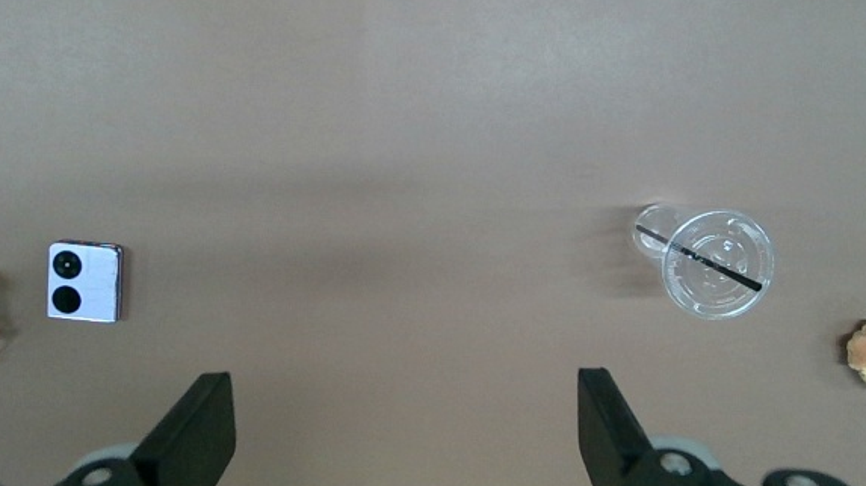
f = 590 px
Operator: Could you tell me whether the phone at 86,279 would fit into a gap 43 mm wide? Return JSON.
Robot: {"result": false}
